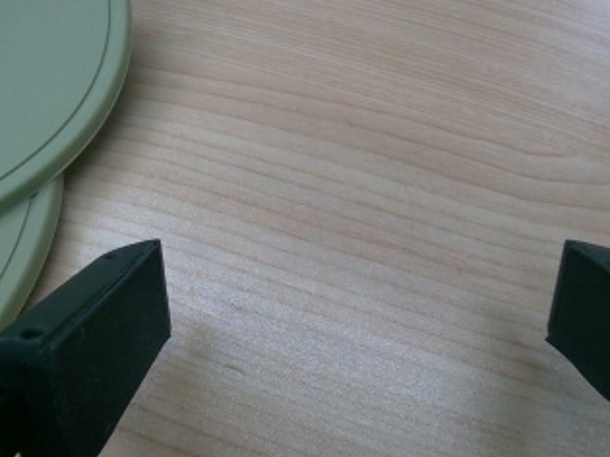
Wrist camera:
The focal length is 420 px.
Tell me the distance between the surface at (574, 18) and the surface at (188, 442). Tell me briefly.
Answer:
Estimated: 20.3 centimetres.
Which would the camera see as farther away: the surface at (150, 184) or the surface at (188, 442)? Answer in a sentence.
Answer:
That's the surface at (150, 184).
Order the surface at (132, 258) and the surface at (568, 31) by distance to the camera: which is closest? Tell me briefly.
Answer:
The surface at (132, 258), it seems.
the surface at (380, 370) further than 5 centimetres from cam
Reply YES or NO.
Answer:
YES
How far away from the viewer does the surface at (574, 18) sit? Tell me briefly.
Answer:
Around 16.5 centimetres.
